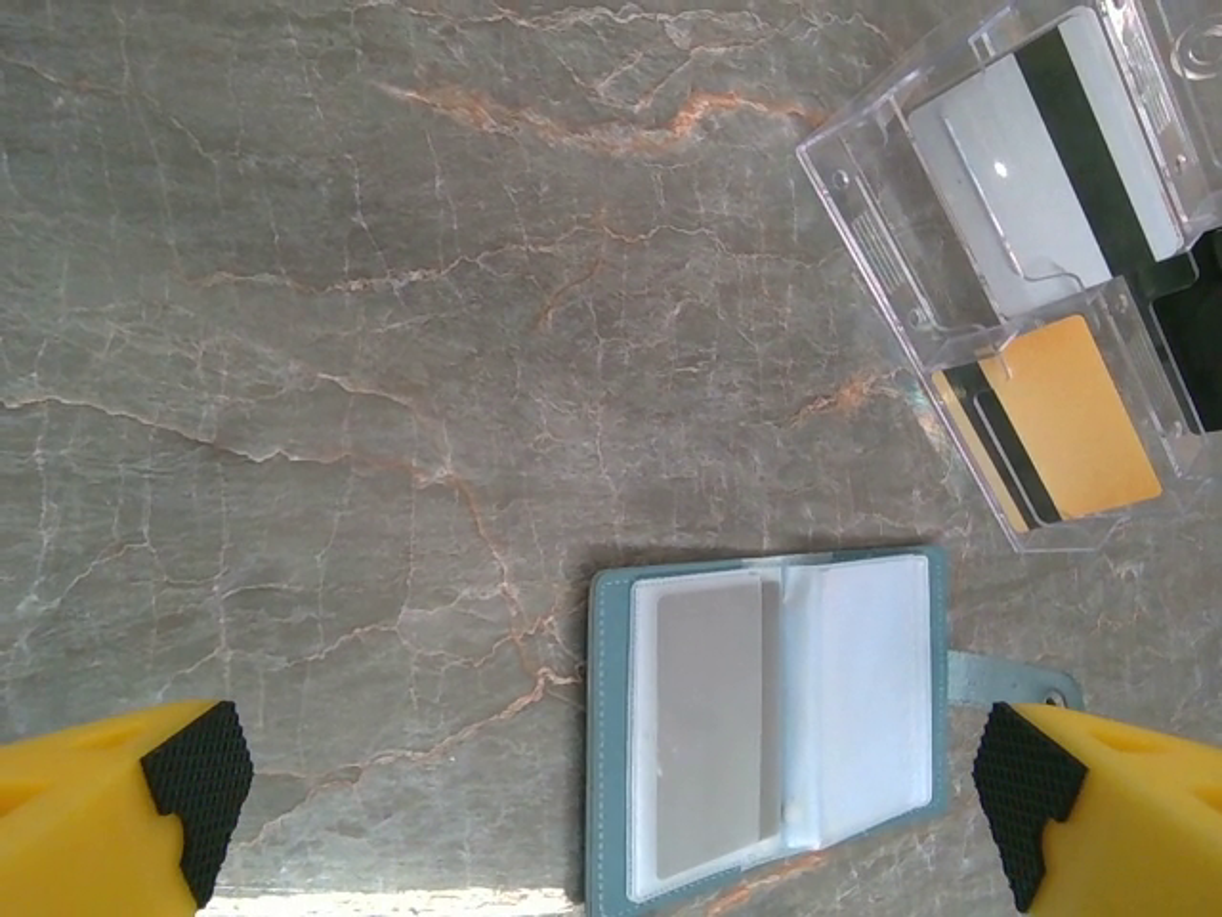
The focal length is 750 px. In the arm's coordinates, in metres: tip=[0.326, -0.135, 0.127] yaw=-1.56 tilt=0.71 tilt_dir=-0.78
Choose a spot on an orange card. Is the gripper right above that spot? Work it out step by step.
Orange card: pixel (1070, 421)
Where the gripper would land: (380, 605)
Gap right in the image: about 0.249 m
Gap up in the image: about 0.051 m
Image right, in the arm's axes = (cos(yaw), sin(yaw)) = (cos(-1.56), sin(-1.56)) = (0.011, -1.000)
Image up, in the arm's axes = (-sin(yaw), cos(yaw)) = (1.000, 0.011)
Move = gap right * image right + gap up * image up = 0.249 * (0.011, -1.000) + 0.051 * (1.000, 0.011) = (0.054, -0.248) m
Target = tip + move = (0.326, -0.135) + (0.054, -0.248) = (0.380, -0.383) m
Length of the move = sqrt(0.054^2 + (-0.248)^2) = 0.254 m
Lined up (within 0.02 m)? 0.254 >= 0.02, so no
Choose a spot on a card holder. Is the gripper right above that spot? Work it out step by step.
Card holder: pixel (764, 726)
Where the gripper would land: (380, 605)
Gap right in the image: about 0.119 m
Gap up in the image: about -0.049 m
Image right, in the arm's axes = (cos(yaw), sin(yaw)) = (cos(-1.56), sin(-1.56)) = (0.011, -1.000)
Image up, in the arm's axes = (-sin(yaw), cos(yaw)) = (1.000, 0.011)
Move = gap right * image right + gap up * image up = 0.119 * (0.011, -1.000) + (-0.049) * (1.000, 0.011) = (-0.048, -0.120) m
Target = tip + move = (0.326, -0.135) + (-0.048, -0.120) = (0.278, -0.255) m
Length of the move = sqrt((-0.048)^2 + (-0.120)^2) = 0.129 m
Lined up (within 0.02 m)? 0.129 >= 0.02, so no
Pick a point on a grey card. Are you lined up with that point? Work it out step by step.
Grey card: pixel (705, 719)
Where the gripper would land: (380, 605)
Gap right in the image: about 0.096 m
Gap up in the image: about -0.043 m
Image right, in the arm's axes = (cos(yaw), sin(yaw)) = (cos(-1.56), sin(-1.56)) = (0.011, -1.000)
Image up, in the arm's axes = (-sin(yaw), cos(yaw)) = (1.000, 0.011)
Move = gap right * image right + gap up * image up = 0.096 * (0.011, -1.000) + (-0.043) * (1.000, 0.011) = (-0.042, -0.096) m
Target = tip + move = (0.326, -0.135) + (-0.042, -0.096) = (0.284, -0.231) m
Length of the move = sqrt((-0.042)^2 + (-0.096)^2) = 0.105 m
Lined up (within 0.02 m)? 0.105 >= 0.02, so no
